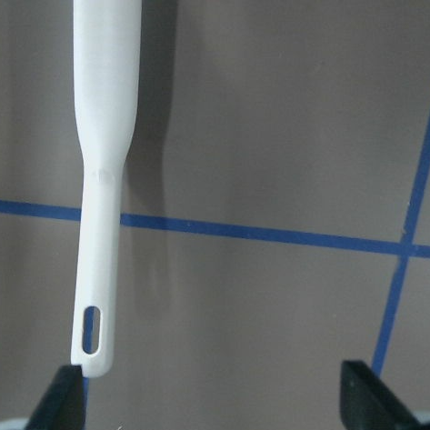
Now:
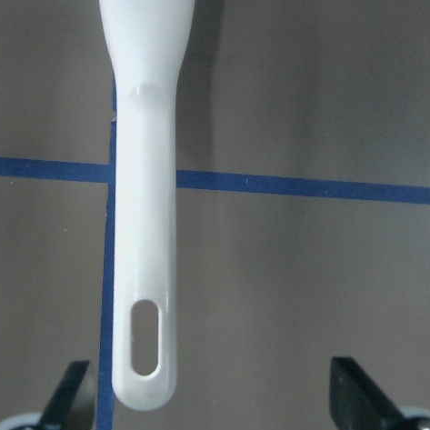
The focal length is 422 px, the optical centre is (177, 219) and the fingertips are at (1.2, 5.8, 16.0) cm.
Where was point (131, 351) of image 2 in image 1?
[82, 338]
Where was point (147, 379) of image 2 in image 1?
[91, 356]
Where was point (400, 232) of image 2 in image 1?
[307, 266]
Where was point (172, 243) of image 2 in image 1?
[112, 270]
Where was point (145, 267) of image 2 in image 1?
[93, 285]
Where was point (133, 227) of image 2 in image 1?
[87, 259]
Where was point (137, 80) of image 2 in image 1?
[96, 165]
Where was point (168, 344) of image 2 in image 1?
[107, 335]
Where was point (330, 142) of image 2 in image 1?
[251, 199]
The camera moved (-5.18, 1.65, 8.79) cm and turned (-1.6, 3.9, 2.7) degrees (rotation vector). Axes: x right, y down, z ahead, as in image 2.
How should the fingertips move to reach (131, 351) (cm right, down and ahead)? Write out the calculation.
Same point in image 1: (82, 338)
Lens distortion: small
Without the rotation = (82, 338) rotated by (1.6, -3.9, -2.7) degrees = (58, 332)
Disparity in x = 58 − 131 = -73 px
Pixels from centre = 58 − 177 = -119 px
Depth = (focal length × move right − pixels from centre × move ahead) / disparity = (422 × (-5.18) − (-119) × 8.79) / (-73) = (-2185.96 − (-1046.01)) / (-73) = -1139.95 / (-73) = 15.6 cm
Right of the camera = (x − centre x) × depth / focal length = (131 − 177) × 15.6 / 422 = -1.7 cm
Down from the camera = (y − centre y) × depth / focal length = (351 − 219) × 15.6 / 422 = 4.9 cm
From the fingertips = (right, down, depth) − fingertips = (-1.7, 4.9, 15.6) − (1.2, 5.8, 16.0) = (-2.9, -0.9, -0.4) cm
Between the fingers? maybe
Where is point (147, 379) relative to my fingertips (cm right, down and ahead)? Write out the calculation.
Same point in image 1: (91, 356)
Lens distortion: small
Without the rotation = (91, 356) rotated by (1.6, -3.9, -2.7) degrees = (68, 350)
Disparity in x = 68 − 147 = -79 px
Pixels from centre = 68 − 177 = -109 px
Depth = (focal length × move right − pixels from centre × move ahead) / disparity = (422 × (-5.18) − (-109) × 8.79) / (-79) = (-2185.96 − (-958.11)) / (-79) = -1227.85 / (-79) = 15.5 cm
Right of the camera = (x − centre x) × depth / focal length = (147 − 177) × 15.5 / 422 = -1.1 cm
Down from the camera = (y − centre y) × depth / focal length = (379 − 219) × 15.5 / 422 = 5.9 cm
From the fingertips = (right, down, depth) − fingertips = (-1.1, 5.9, 15.5) − (1.2, 5.8, 16.0) = (-2.3, 0.1, -0.5) cm
Between the fingers? maybe
